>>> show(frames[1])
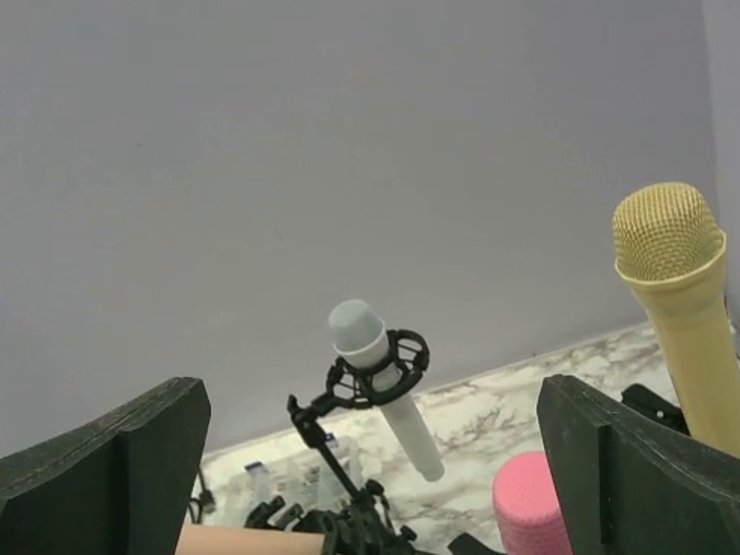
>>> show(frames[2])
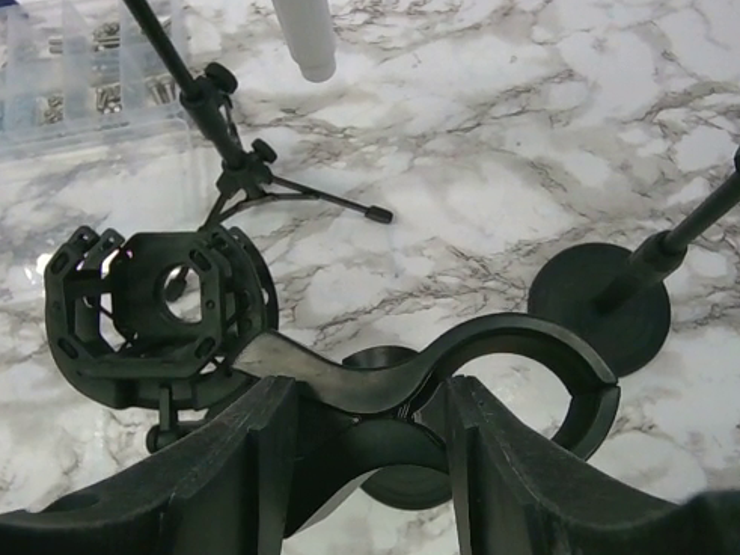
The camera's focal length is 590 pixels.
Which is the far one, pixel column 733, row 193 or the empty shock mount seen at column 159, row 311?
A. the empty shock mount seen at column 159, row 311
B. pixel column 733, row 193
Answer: A
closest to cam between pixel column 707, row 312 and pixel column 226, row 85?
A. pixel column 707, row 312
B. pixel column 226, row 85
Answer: B
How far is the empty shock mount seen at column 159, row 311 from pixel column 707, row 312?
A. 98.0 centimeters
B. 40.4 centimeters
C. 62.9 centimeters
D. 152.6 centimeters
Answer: B
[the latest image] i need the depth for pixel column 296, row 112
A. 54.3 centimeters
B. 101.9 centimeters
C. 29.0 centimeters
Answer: A
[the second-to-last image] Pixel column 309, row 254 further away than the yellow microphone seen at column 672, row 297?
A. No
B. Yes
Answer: B
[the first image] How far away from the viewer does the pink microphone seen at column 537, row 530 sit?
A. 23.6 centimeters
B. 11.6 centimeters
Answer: A
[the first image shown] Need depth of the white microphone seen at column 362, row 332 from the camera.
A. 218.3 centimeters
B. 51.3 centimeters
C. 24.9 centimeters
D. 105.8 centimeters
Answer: B
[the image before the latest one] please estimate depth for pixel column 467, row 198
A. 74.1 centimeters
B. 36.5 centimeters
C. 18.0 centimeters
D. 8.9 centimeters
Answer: A
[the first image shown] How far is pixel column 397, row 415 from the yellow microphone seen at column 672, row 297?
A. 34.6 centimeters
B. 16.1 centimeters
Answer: A
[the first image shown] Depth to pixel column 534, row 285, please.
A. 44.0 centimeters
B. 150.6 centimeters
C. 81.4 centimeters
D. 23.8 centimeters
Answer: C
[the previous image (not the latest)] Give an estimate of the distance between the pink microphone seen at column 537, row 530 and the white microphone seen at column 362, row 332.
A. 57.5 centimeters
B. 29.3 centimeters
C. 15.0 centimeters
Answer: B
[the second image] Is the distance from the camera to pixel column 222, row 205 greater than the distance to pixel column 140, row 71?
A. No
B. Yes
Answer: A
